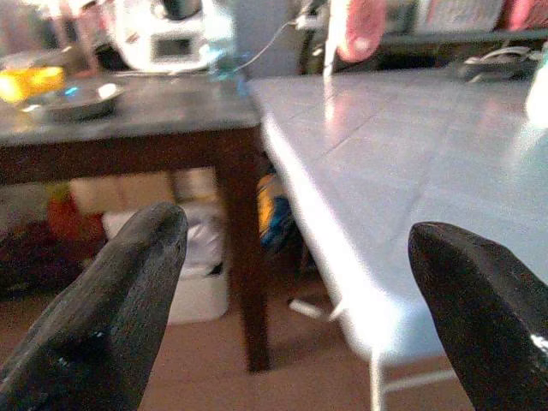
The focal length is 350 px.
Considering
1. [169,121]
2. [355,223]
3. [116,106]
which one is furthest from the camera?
[116,106]

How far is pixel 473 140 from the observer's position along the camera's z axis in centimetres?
41.0

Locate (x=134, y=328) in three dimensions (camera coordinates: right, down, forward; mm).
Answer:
(-27, 24, 66)

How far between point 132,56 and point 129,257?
3.130 feet

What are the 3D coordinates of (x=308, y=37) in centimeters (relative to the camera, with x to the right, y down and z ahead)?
(10.2, -50.7, 105.7)

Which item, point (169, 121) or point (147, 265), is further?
point (169, 121)

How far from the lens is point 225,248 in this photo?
3.411 ft

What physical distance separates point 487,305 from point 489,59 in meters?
0.971

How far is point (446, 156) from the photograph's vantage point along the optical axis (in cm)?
36.8

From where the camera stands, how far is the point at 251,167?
0.632 m

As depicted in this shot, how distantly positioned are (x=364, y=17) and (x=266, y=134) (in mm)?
451

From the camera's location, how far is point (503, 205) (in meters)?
0.272

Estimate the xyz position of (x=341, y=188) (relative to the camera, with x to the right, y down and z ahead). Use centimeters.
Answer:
(5.8, -1.2, 30.7)

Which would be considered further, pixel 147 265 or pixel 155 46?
pixel 155 46

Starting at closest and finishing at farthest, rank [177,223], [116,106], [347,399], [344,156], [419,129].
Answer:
[177,223]
[344,156]
[419,129]
[116,106]
[347,399]

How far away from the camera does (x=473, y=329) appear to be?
0.237ft

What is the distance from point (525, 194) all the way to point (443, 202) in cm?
7.4

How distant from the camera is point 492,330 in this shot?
0.066 m

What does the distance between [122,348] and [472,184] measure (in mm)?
320

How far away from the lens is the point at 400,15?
871mm

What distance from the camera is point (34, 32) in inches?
40.59

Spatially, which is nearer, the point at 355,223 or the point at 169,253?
the point at 169,253

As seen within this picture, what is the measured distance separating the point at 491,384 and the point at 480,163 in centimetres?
33.3
